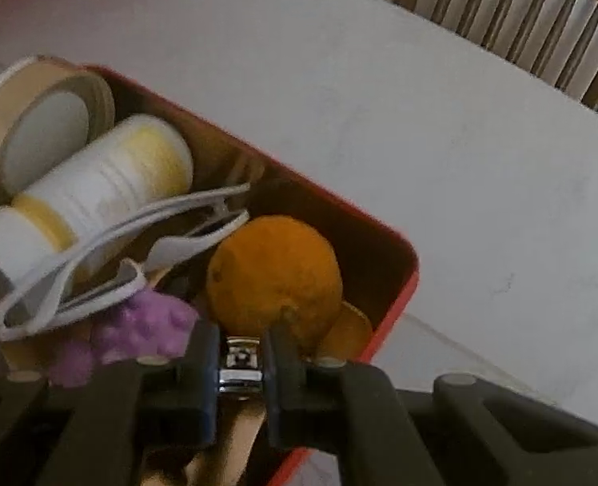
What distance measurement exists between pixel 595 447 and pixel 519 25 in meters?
1.066

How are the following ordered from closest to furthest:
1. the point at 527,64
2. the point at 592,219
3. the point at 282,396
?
1. the point at 282,396
2. the point at 592,219
3. the point at 527,64

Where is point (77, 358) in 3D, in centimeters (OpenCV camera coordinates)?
(-7.0, 3.8, 18.0)

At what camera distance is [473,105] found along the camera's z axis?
42.0 cm

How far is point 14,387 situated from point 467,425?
0.067m

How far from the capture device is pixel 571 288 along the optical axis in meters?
0.317

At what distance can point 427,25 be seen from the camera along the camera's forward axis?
49.4 centimetres

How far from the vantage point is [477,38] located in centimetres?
103.0

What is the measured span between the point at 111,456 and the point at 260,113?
1.026 ft

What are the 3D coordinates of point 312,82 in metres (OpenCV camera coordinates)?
(0.010, -0.109, 0.396)

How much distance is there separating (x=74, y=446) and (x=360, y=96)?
1.179ft

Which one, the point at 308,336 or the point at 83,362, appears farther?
the point at 308,336

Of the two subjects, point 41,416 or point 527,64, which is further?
point 527,64

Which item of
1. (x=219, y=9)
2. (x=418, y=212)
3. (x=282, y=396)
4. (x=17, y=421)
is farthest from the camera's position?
(x=219, y=9)

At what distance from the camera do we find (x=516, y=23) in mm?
979

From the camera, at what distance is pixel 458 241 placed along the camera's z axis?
0.323 meters

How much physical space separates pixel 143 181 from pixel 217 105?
0.137 meters

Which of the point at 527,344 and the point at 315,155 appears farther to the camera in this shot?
the point at 315,155

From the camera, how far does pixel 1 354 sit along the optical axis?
7.67 inches

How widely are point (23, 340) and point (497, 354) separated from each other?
0.212 m

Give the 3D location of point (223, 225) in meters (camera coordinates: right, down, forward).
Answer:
(-0.030, -0.007, 0.236)

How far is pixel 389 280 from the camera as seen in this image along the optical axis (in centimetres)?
22.8

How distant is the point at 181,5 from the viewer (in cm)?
43.5
